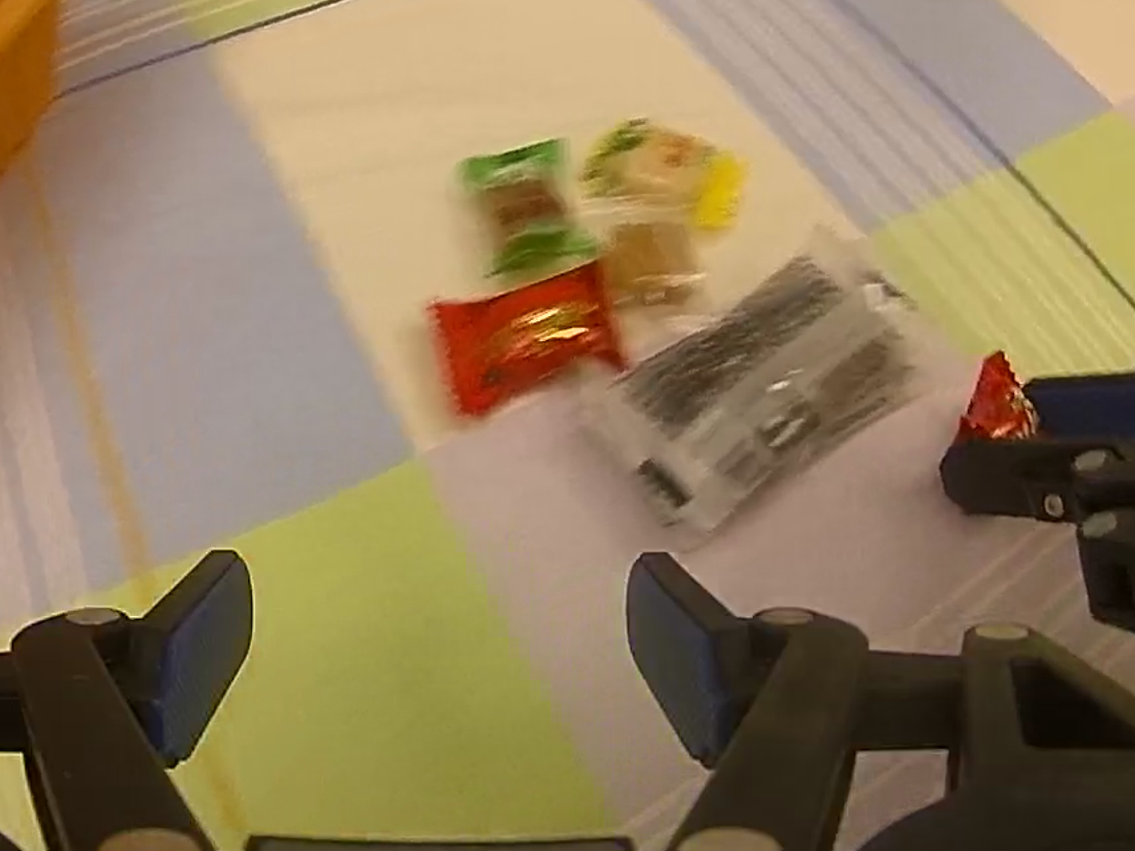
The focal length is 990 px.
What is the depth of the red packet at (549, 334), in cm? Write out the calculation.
True size ≈ 4.2 cm
Edges: (443, 362), (611, 319)
Size in the image = √((611 − 443)² + (362 − 319)²) = 173 px
Distance = focal length × true size / size in the image = 990 × 4.2 / 173 = 24.0 cm
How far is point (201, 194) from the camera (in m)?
0.283
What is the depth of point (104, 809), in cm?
6.5
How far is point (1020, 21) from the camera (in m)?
0.334
